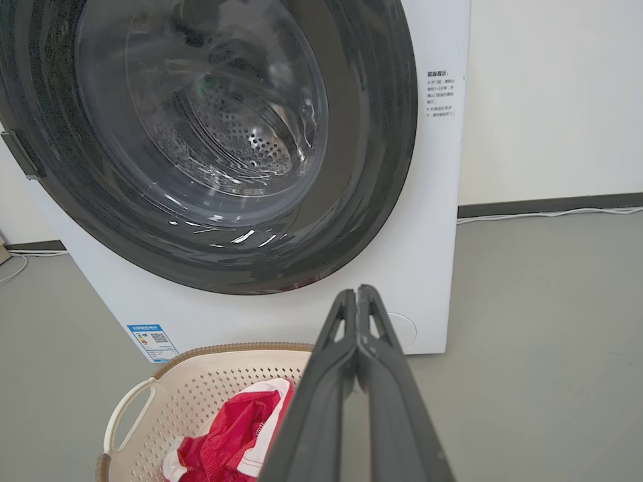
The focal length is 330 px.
The depth of pixel column 423, row 118 is 14.9 in.
From the viewpoint of this photo, pixel column 361, row 137 is 14.6 in away.
The z-distance from the camera to pixel column 494, row 158 is 34.4 in.
Depth comparison of pixel column 166, row 425 and pixel column 488, row 278: the farther is pixel column 488, row 278.
Seen from the camera, of pixel column 485, row 410 and pixel column 14, row 430 the further one is pixel column 14, row 430.
